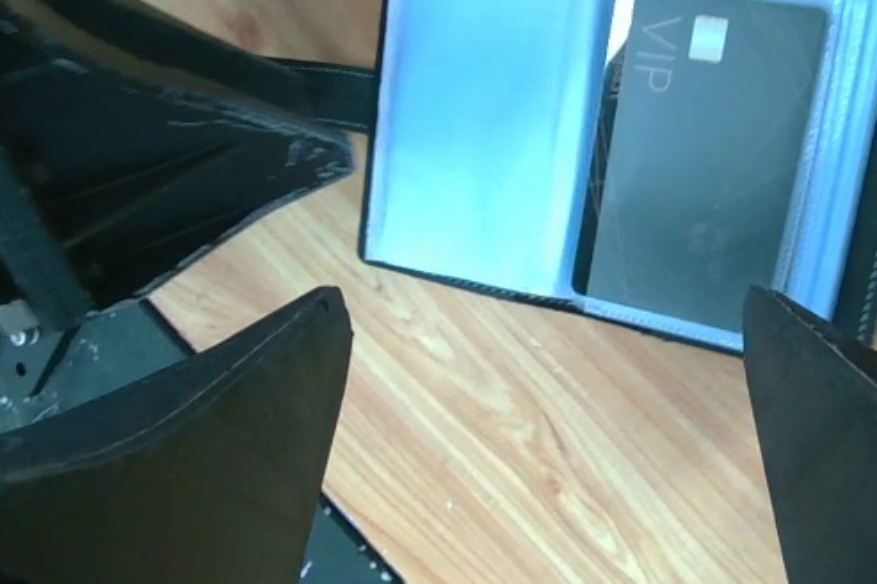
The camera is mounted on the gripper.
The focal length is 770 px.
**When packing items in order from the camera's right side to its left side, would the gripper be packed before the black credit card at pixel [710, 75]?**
No.

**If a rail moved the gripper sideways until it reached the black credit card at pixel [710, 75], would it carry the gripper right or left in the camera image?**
Right.

